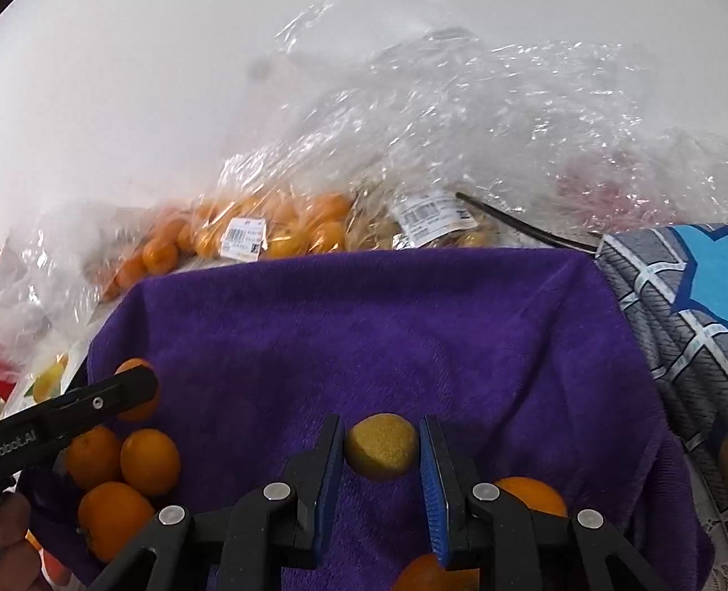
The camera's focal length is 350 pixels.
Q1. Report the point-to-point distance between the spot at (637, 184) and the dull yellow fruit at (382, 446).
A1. 11.0 in

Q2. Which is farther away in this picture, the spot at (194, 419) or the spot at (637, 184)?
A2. the spot at (637, 184)

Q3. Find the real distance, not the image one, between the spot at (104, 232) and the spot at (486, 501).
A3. 14.4 in

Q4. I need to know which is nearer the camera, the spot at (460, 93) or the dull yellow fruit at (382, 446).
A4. the dull yellow fruit at (382, 446)

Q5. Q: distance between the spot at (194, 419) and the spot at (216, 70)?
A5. 13.3 in

